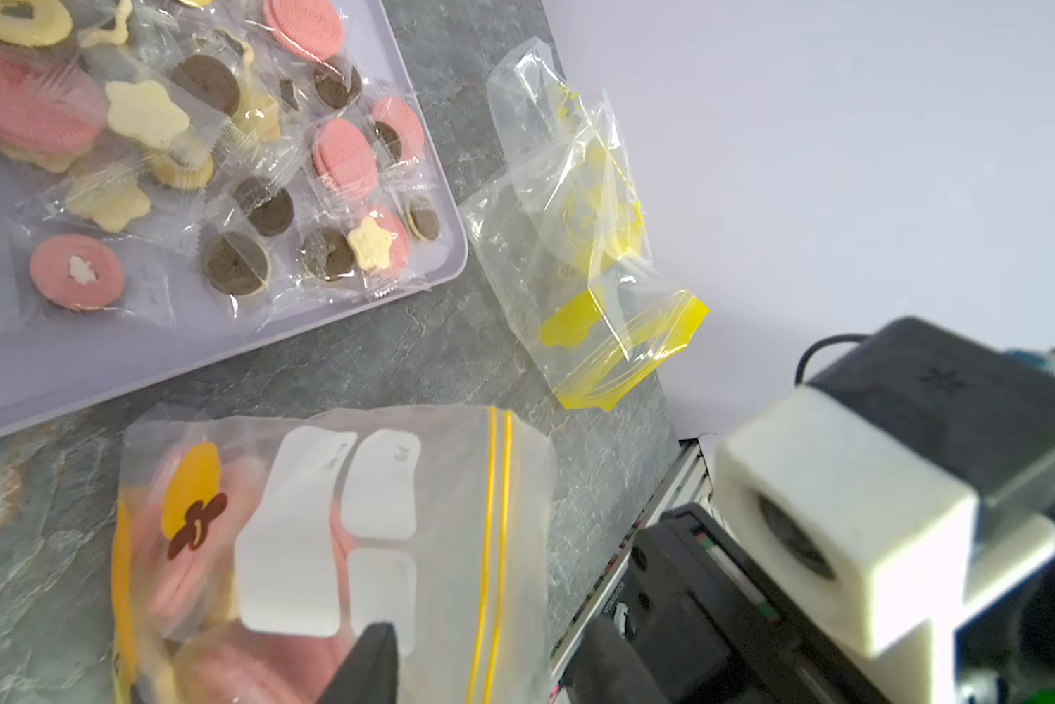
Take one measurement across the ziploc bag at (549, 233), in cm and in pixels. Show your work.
Real size: about 13.0 cm
Opposite edges: (483, 266), (635, 193)
Size in the image = sqrt((635 - 483)^2 + (266 - 193)^2) = 169 px
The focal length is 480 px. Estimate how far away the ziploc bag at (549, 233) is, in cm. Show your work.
Distance from the camera = focal length * real size / size in the image = 480 * 13.0 / 169 = 36.9 cm
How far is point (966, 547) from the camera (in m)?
0.07
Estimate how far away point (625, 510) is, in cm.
50.8
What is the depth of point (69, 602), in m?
0.19
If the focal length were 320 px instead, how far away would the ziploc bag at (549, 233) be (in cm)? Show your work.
Distance from the camera = focal length * real size / size in the image = 320 * 13.0 / 169 = 24.6 cm
